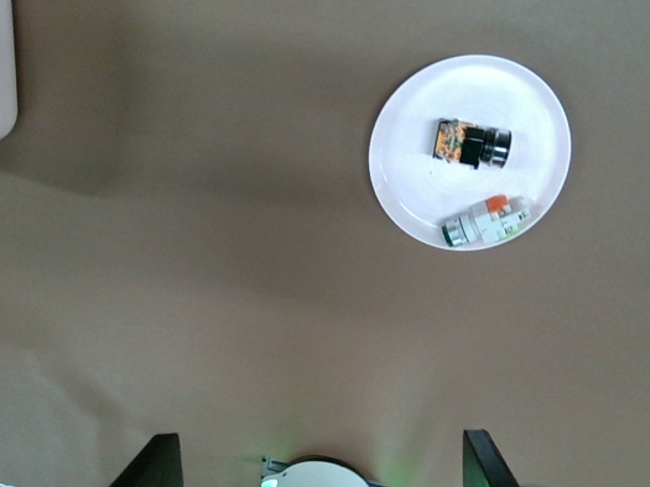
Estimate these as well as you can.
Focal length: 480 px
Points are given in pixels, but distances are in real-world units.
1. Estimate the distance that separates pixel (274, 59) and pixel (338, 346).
0.329 m
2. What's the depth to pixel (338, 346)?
0.582 m
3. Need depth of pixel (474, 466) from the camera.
0.129 m
